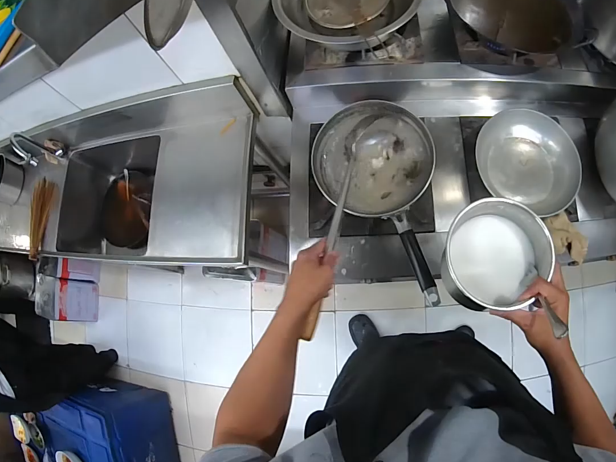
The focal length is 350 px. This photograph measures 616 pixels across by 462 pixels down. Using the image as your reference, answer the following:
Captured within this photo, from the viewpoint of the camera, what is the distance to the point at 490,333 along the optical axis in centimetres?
134.1

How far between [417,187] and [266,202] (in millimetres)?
945

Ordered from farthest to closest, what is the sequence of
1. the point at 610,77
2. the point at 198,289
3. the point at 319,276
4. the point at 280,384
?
the point at 198,289
the point at 610,77
the point at 319,276
the point at 280,384

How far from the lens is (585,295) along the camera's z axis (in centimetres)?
126.9

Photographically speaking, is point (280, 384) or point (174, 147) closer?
point (280, 384)

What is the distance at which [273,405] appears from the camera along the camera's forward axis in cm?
45.0

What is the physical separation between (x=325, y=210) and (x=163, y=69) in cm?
52.8

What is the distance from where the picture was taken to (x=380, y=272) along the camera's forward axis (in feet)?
2.805

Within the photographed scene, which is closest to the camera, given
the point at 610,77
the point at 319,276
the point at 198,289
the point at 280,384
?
the point at 280,384

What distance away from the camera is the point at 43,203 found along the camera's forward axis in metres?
0.954

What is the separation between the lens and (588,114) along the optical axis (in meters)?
0.706

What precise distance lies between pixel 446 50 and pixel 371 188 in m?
0.409

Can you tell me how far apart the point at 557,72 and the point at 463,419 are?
41.62 inches

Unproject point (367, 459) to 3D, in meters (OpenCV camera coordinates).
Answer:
(0.041, 0.198, 0.253)

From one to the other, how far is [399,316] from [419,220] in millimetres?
802

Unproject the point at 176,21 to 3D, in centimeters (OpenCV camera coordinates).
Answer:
(-18.9, -27.1, 38.8)

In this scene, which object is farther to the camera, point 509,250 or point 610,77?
point 610,77

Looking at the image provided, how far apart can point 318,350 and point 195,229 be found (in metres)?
0.876

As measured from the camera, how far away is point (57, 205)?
0.958 m

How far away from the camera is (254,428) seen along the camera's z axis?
1.388 ft

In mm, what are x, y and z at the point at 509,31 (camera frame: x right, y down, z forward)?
(756, -765, 1023)

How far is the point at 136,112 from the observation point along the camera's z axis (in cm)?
84.8
